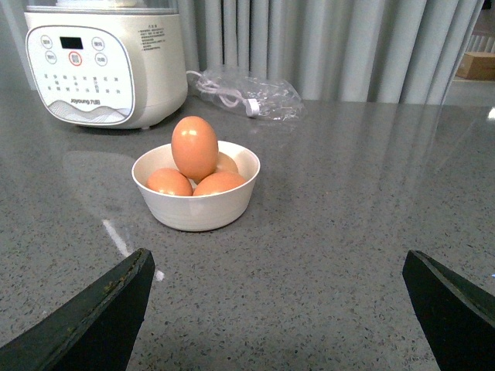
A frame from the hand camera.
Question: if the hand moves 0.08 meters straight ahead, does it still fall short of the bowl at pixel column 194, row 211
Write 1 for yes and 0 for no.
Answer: 1

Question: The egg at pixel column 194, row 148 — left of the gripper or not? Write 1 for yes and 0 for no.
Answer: 1

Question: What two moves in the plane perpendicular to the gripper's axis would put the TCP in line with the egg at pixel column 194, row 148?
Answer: left 0.056 meters, then down 0.035 meters

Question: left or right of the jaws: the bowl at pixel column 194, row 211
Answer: left

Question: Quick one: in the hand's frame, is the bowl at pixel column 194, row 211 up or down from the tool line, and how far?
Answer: down 0.073 meters

